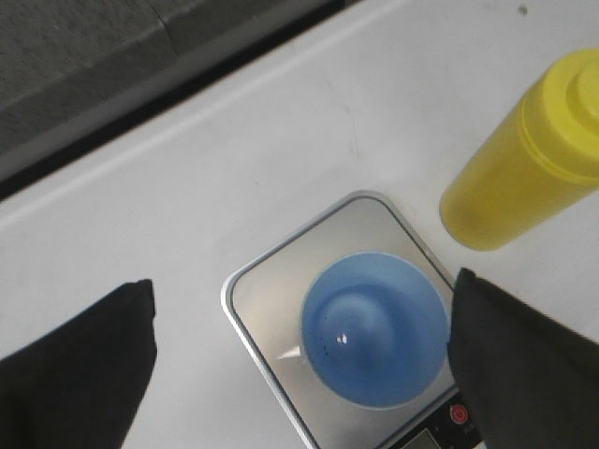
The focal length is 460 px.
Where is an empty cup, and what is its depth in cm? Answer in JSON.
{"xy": [374, 341], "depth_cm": 28.7}
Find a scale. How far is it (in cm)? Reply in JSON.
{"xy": [272, 310], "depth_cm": 30.5}
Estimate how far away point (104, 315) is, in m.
0.086
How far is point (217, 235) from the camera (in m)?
0.361
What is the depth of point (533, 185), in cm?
23.7
